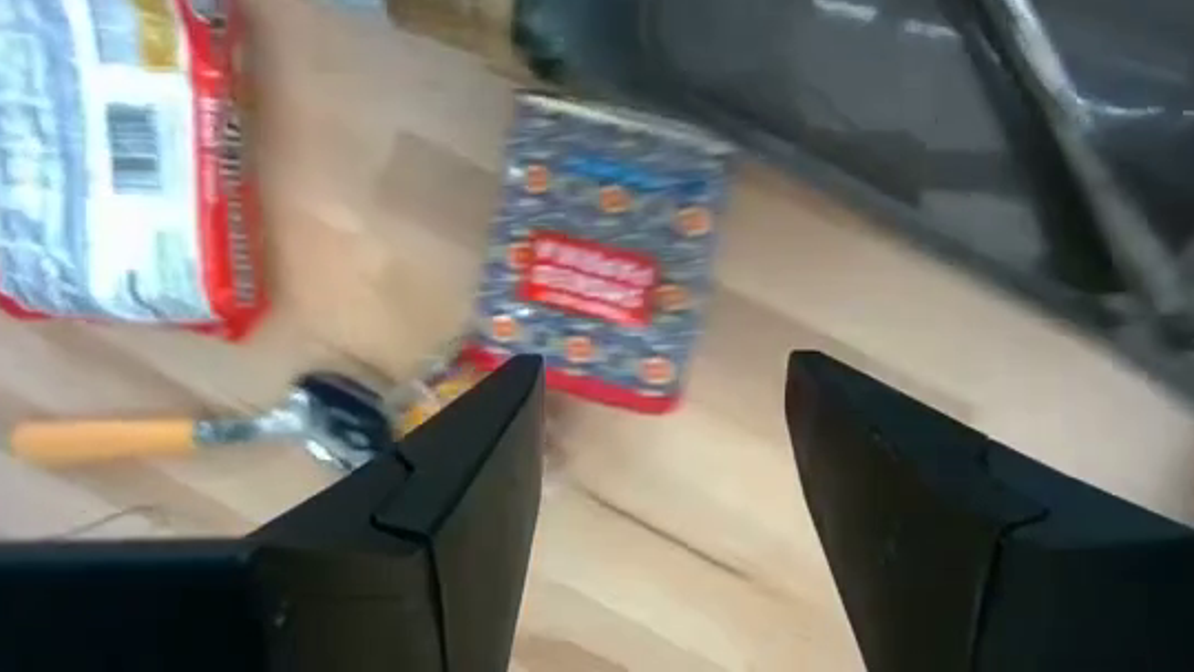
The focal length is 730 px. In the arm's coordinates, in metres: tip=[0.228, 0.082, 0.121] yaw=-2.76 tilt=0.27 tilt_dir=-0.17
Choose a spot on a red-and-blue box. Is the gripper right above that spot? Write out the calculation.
Red-and-blue box: at (598, 255)
Going straight down, the gripper lands at: (738, 237)
Error right in the picture ~ -0.035 m
Error up in the picture ~ 0.002 m
Picture right, in the arm's axes = (cos(yaw), sin(yaw)) = (cos(-2.76), sin(-2.76)) = (-0.928, -0.372)
Picture up, in the arm's axes = (-sin(yaw), cos(yaw)) = (0.372, -0.928)
Move = error right * picture right + error up * picture up = -0.035 * (-0.928, -0.372) + 0.002 * (0.372, -0.928) = (0.033, 0.011) m
Goal = tip + move = (0.228, 0.082) + (0.033, 0.011) = (0.261, 0.093) m
Length of the move = sqrt(0.033**2 + 0.011**2) = 0.035 m
Lined up (within 0.02 m)? 0.035 >= 0.02, so no
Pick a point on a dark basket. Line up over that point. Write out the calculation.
Dark basket: at (971, 29)
Going straight down, the gripper lands at: (738, 237)
Error right in the picture ~ 0.066 m
Error up in the picture ~ 0.065 m
Picture right, in the arm's axes = (cos(yaw), sin(yaw)) = (cos(-2.76), sin(-2.76)) = (-0.928, -0.372)
Picture up, in the arm's axes = (-sin(yaw), cos(yaw)) = (0.372, -0.928)
Move = error right * picture right + error up * picture up = 0.066 * (-0.928, -0.372) + 0.065 * (0.372, -0.928) = (-0.037, -0.085) m
Goal = tip + move = (0.228, 0.082) + (-0.037, -0.085) = (0.191, -0.003) m
Length of the move = sqrt((-0.037)**2 + (-0.085)**2) = 0.093 m
Lined up before moving (within 0.02 m)? 0.093 >= 0.02, so no
